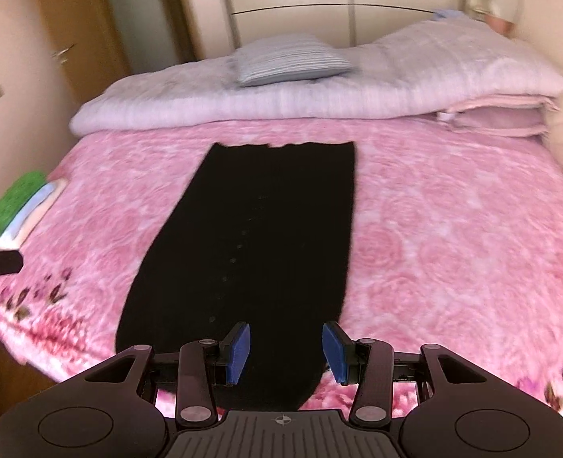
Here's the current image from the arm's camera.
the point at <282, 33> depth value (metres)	1.927
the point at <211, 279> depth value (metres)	0.533
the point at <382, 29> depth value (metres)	1.767
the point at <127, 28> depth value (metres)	2.672
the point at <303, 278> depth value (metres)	0.515
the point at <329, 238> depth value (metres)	0.576
